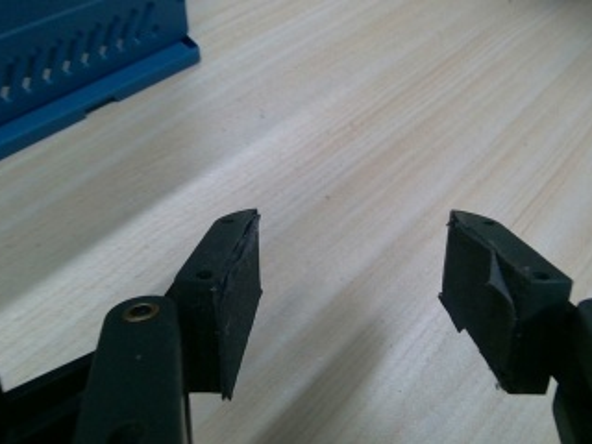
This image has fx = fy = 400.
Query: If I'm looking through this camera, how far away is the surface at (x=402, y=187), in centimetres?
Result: 14.3
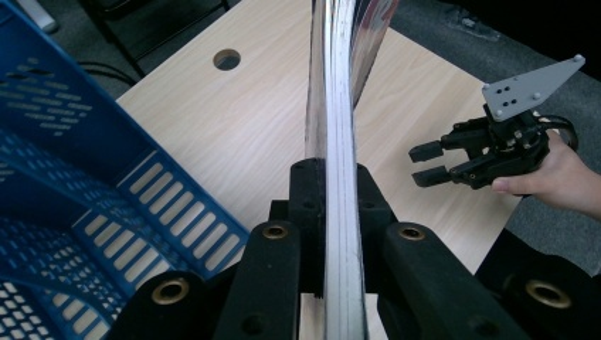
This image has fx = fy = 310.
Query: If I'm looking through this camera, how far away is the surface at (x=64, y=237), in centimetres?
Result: 41.2
